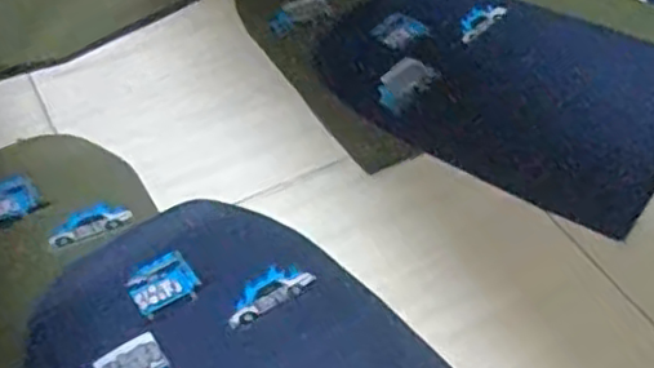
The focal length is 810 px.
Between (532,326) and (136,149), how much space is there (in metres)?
0.459

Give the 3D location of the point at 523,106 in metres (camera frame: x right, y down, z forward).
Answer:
(0.219, -0.086, 0.911)

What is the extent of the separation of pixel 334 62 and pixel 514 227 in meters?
0.329

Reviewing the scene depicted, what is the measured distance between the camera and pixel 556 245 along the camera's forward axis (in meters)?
0.779

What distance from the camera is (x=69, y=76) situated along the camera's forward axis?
99.3cm

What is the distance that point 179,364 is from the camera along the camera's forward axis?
71.6cm

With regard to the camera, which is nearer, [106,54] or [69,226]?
[69,226]

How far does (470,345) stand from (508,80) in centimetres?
35.3

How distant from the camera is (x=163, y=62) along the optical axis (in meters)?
1.000

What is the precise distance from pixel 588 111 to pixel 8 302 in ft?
2.113

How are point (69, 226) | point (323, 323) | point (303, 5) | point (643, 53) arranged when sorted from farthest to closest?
point (303, 5), point (643, 53), point (69, 226), point (323, 323)

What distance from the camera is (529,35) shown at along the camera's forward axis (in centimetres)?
101.1

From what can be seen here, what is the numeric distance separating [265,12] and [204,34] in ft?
0.287

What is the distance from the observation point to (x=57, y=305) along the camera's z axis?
2.512 ft

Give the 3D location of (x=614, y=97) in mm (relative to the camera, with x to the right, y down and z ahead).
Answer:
(325, -98, 922)

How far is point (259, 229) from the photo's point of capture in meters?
0.805

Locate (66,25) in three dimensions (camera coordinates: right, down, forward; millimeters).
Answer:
(-428, -261, 1336)

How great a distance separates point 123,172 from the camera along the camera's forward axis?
2.837ft

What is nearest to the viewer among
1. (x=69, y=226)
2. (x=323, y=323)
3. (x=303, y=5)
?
(x=323, y=323)

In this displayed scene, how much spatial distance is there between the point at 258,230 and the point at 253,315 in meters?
0.098

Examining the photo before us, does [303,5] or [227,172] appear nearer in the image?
[227,172]

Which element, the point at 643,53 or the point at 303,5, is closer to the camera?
the point at 643,53

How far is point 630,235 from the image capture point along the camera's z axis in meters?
0.791
